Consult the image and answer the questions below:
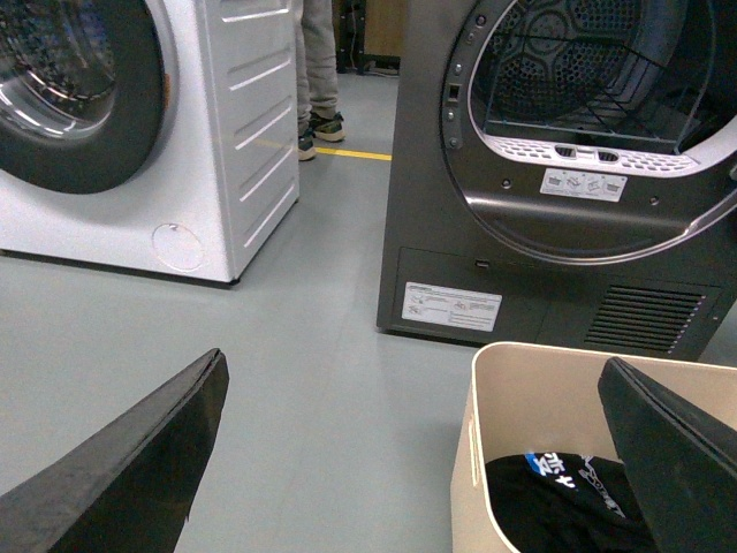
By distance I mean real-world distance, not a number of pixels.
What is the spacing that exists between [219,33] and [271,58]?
0.228 metres

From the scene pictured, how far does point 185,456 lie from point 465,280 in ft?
2.574

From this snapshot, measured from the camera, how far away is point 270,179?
1149 mm

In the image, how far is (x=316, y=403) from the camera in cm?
75.1

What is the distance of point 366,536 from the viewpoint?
22.06 inches

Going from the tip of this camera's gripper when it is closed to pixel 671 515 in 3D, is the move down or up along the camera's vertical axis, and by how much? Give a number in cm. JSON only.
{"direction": "down", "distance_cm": 2.2}

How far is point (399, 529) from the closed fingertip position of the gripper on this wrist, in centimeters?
54.6

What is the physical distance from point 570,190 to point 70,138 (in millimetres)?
889

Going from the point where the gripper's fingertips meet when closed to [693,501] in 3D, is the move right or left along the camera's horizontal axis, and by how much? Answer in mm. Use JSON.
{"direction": "right", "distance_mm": 43}

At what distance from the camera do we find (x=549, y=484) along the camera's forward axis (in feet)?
1.902

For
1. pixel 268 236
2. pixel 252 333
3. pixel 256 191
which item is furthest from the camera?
pixel 268 236

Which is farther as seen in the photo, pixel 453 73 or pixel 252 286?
pixel 252 286

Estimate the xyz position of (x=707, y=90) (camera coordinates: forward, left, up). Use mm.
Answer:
(719, -536, 305)

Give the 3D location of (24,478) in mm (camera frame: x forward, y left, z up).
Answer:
(601, 452, -257)

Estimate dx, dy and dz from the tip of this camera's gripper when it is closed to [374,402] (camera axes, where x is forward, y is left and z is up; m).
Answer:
(0.662, -0.001, -0.179)

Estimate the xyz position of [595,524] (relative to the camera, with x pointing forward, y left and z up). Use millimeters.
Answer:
(534, -268, -283)

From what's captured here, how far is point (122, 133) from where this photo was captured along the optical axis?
81.7cm

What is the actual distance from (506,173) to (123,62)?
65.7 cm

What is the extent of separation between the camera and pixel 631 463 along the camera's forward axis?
3.64 inches

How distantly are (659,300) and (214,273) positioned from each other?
34.80 inches

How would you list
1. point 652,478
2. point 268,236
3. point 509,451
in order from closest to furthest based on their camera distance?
point 652,478
point 509,451
point 268,236

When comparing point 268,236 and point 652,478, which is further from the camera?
point 268,236

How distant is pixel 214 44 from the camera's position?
2.633 feet

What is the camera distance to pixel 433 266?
32.67 inches

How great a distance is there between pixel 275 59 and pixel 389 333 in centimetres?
68.0

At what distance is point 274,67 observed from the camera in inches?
41.60

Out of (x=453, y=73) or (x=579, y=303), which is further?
(x=579, y=303)
